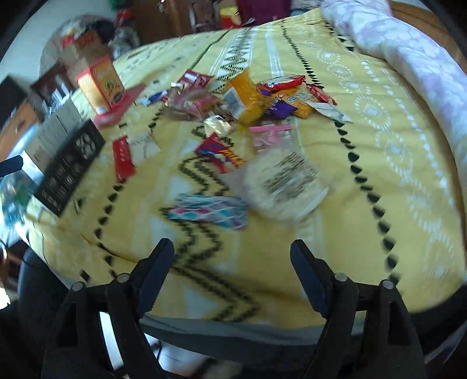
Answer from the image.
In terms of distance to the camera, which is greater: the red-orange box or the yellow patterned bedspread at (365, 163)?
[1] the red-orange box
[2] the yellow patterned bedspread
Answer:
1
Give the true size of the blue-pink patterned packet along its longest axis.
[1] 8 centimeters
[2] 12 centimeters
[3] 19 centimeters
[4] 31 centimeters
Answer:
1
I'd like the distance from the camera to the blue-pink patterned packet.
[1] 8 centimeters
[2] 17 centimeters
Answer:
2
